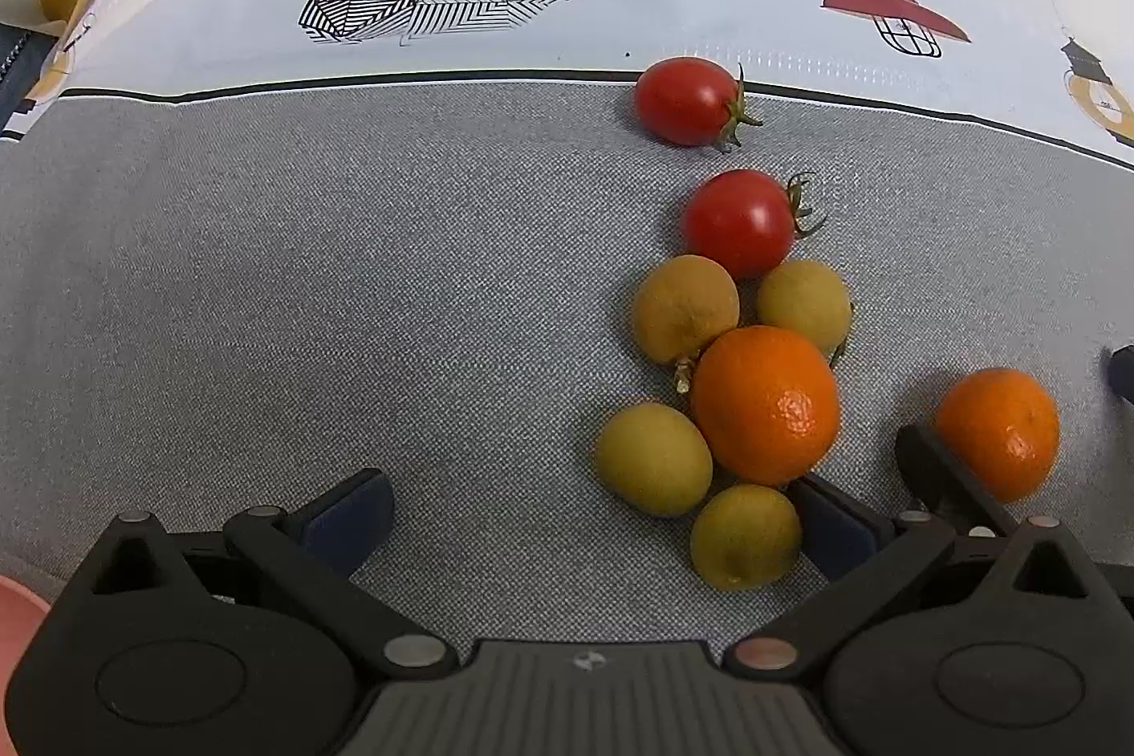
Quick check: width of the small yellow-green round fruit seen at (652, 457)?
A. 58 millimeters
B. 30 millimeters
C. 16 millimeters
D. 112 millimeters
B.

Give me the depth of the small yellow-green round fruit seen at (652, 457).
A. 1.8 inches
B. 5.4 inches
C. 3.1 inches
B.

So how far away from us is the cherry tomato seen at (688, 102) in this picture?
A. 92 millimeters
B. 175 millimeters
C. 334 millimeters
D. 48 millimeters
B.

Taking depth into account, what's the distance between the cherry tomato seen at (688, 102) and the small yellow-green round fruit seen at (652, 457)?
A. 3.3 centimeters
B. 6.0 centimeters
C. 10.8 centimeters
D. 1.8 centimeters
C.

